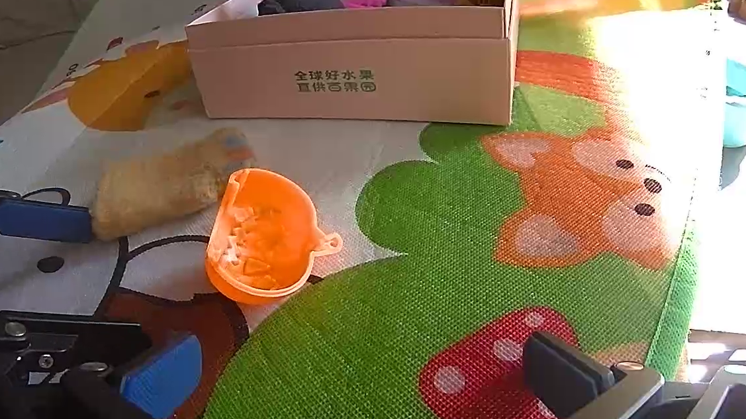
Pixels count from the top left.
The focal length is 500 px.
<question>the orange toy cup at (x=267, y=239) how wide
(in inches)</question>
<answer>1.9 inches.</answer>
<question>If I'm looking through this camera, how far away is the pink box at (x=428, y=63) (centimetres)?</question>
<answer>25.1 centimetres.</answer>
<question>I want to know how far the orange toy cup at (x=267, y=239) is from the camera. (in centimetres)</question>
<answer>18.4 centimetres.</answer>
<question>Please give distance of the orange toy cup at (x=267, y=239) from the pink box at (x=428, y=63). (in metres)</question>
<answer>0.133 metres.</answer>
